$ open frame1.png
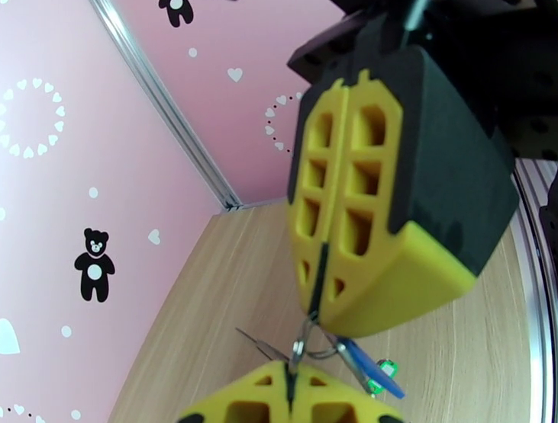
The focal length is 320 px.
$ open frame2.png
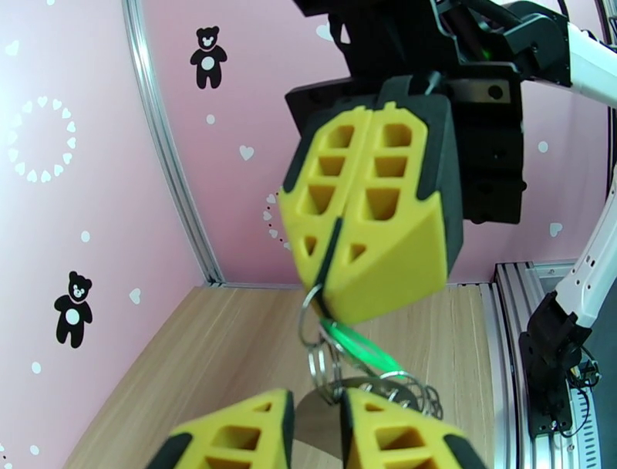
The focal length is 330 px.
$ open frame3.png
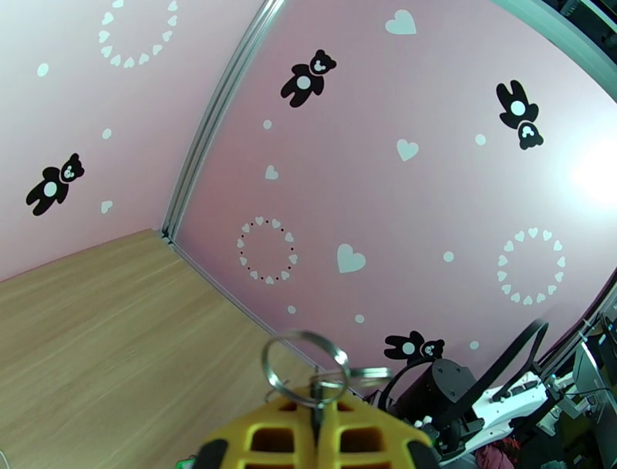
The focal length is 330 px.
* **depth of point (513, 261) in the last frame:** 59.5 cm
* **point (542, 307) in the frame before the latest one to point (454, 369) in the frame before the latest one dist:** 17.5 cm
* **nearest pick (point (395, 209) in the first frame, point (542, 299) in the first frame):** Point (395, 209) in the first frame
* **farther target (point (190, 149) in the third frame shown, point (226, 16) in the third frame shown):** Point (190, 149) in the third frame shown
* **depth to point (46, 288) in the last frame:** 46.2 cm
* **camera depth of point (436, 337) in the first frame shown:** 34.2 cm
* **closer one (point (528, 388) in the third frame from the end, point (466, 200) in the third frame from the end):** Point (466, 200) in the third frame from the end
